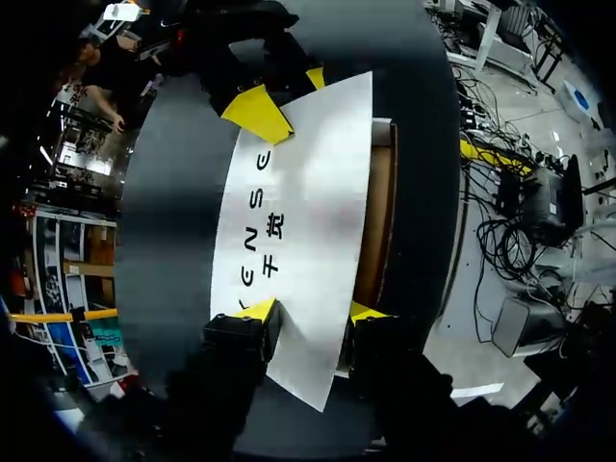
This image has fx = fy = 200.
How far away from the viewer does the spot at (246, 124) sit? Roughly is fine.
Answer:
about 10 cm
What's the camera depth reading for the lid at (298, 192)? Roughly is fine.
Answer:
about 11 cm
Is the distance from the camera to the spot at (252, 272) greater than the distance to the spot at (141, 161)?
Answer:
nope
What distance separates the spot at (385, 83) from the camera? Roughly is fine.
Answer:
about 17 cm
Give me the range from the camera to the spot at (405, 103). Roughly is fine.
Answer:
about 16 cm
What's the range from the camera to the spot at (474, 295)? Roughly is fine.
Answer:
about 61 cm
